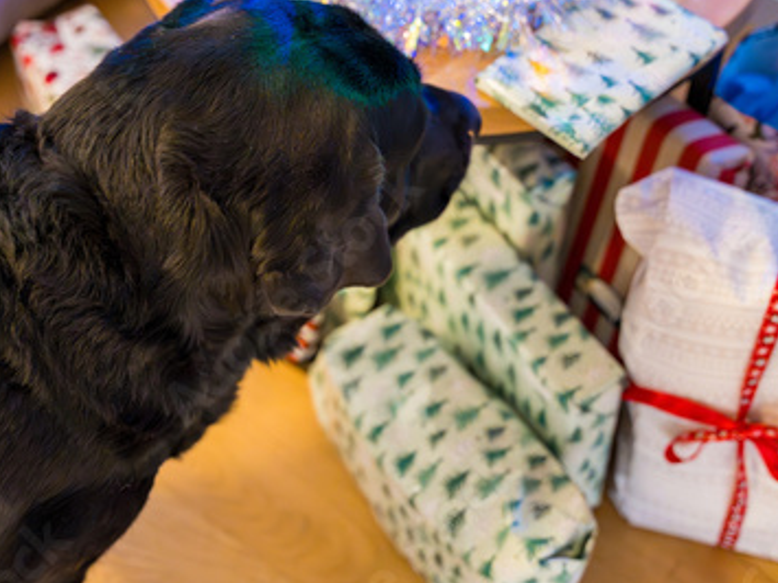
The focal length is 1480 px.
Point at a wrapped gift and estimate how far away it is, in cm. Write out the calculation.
Position in the image: (513, 336)
Opposite edges: (424, 226), (608, 461)
Apparent size = √((608 − 424)² + (461 − 226)²) = 298 px
Real size ≈ 24.8 cm
Distance = focal length × real size / apparent size = 1480 × 24.8 / 298 = 123.2 cm
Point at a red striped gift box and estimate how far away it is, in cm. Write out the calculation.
Position in the image: (603, 183)
Opposite edges: (568, 305), (691, 110)
Apparent size = √((691 − 568)² + (305 − 110)²) = 231 px
Real size ≈ 19.6 cm
Distance = focal length × real size / apparent size = 1480 × 19.6 / 231 = 125.6 cm
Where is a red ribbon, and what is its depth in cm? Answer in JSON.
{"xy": [752, 375], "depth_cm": 115.6}
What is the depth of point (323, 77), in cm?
91.6
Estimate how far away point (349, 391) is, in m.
1.239
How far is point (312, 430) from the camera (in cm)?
134.4
